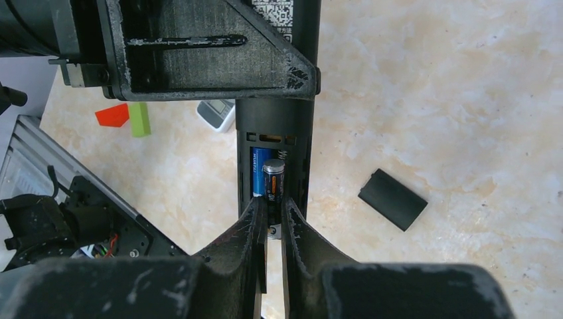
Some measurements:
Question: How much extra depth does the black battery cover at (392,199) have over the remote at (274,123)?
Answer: 17.0 centimetres

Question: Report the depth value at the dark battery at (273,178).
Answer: 13.7 centimetres

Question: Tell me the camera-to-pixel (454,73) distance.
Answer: 29.0 centimetres

